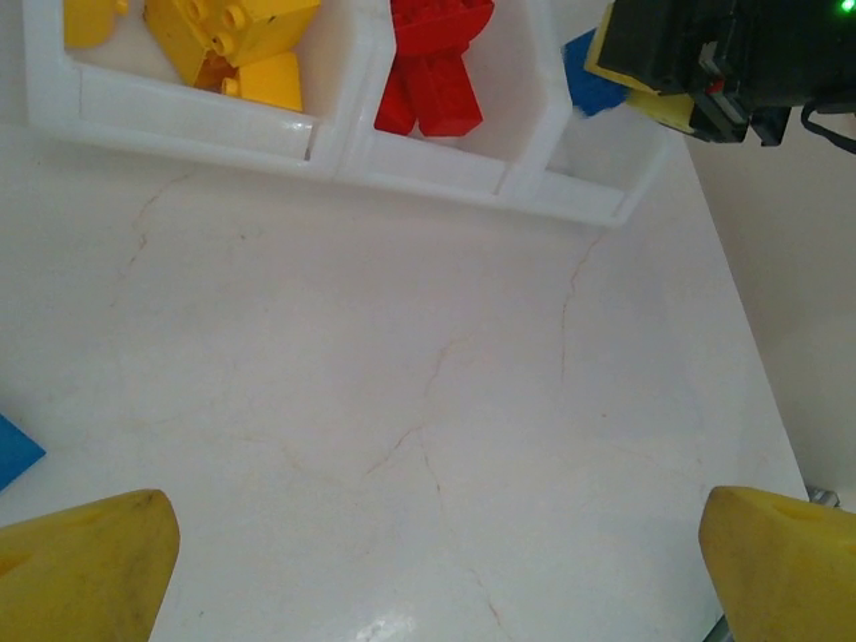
[request] Would the gripper still be short of the lego at 87,19 after advancing 8 centimeters in the direction it points?
(A) Yes
(B) No
[reply] (A)
[request] Vertical offset of the lego at 87,19 w.r.t. gripper axis, tool frame.
(A) 9.1 centimeters up
(B) 9.1 centimeters down
[reply] (A)
[request] The lego at 87,19, left or right of the fingertips, and how much?
(A) 14.4 centimeters to the left
(B) 14.4 centimeters to the right
[reply] (A)
